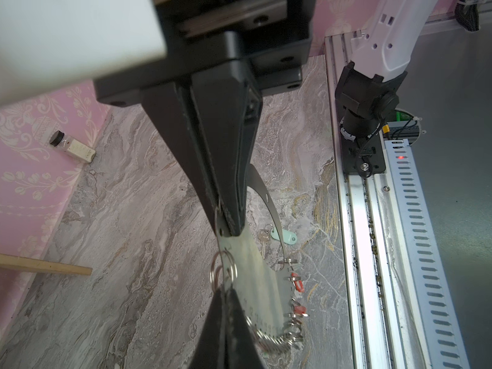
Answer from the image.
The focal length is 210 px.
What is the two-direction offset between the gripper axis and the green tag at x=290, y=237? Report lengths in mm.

126 mm to the right / 176 mm down.

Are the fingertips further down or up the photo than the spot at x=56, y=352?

Up.

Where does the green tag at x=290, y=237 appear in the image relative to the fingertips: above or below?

Above.

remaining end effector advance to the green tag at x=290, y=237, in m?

About 0.241 m.

